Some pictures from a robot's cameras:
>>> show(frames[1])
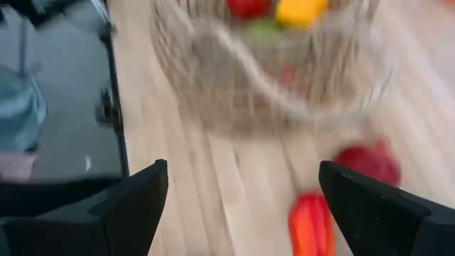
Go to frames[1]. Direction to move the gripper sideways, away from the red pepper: left.
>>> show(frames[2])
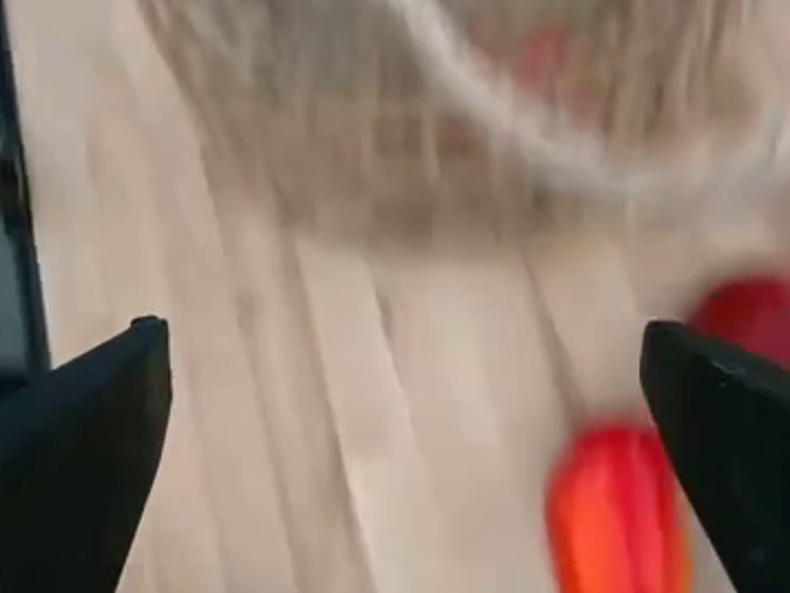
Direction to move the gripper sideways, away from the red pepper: left.
